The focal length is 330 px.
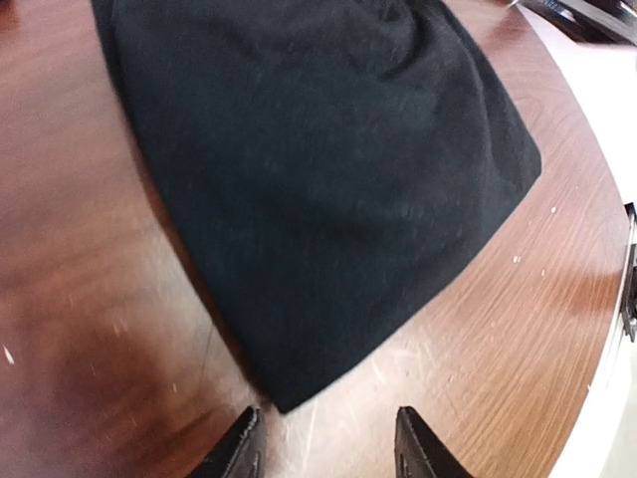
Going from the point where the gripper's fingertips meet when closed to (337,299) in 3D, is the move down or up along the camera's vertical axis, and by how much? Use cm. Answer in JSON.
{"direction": "up", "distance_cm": 3.3}

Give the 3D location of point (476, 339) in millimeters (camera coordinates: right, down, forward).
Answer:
(87, 52, 176)

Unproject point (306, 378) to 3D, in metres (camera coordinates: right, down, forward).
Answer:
(-0.008, 0.050, 0.121)

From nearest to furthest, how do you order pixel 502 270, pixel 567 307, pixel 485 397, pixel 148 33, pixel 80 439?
pixel 80 439 → pixel 148 33 → pixel 485 397 → pixel 502 270 → pixel 567 307

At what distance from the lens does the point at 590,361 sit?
0.838ft

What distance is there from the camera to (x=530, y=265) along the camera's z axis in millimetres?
221

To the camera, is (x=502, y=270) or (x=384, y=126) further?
(x=502, y=270)

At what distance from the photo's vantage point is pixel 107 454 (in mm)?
86

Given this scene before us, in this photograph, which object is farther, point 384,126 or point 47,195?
point 384,126

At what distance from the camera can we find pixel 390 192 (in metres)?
0.14

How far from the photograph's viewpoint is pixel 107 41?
0.373ft

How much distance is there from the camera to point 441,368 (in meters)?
0.16

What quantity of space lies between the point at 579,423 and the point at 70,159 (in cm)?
42.0

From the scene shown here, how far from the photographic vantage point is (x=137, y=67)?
11.2cm

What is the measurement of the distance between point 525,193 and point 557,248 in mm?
69

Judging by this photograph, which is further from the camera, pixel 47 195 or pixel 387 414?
pixel 387 414

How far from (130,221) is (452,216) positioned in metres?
0.14

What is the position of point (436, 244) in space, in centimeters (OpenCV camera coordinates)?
(5.1, -0.2, 15.2)

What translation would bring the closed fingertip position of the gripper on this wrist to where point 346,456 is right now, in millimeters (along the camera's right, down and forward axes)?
(8, 37, 34)

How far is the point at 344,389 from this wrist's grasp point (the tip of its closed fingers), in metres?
0.04

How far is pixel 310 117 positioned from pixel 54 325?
13.0 cm

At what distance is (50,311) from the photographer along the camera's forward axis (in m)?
0.09

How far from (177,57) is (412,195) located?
12.0 cm

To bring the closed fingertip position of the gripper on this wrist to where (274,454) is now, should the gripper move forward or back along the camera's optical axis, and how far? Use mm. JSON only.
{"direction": "forward", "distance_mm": 21}

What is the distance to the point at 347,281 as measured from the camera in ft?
0.44

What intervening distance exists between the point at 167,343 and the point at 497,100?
264 mm

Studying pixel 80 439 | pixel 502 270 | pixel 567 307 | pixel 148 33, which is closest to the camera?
pixel 80 439
